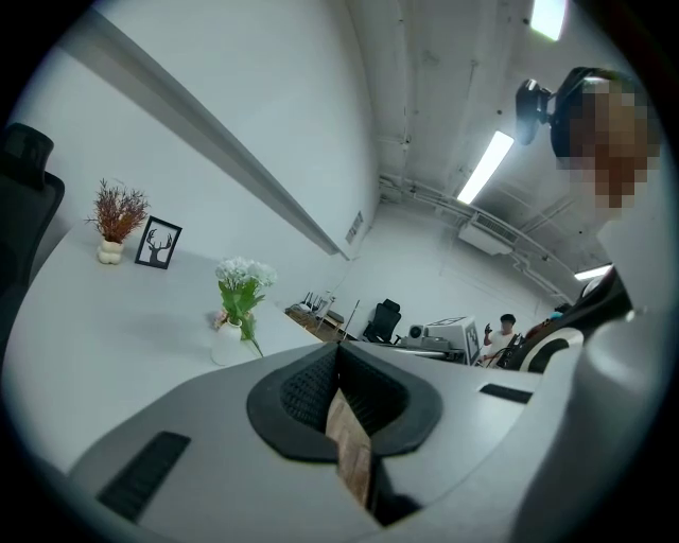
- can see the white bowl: No
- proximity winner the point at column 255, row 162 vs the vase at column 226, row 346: The vase at column 226, row 346
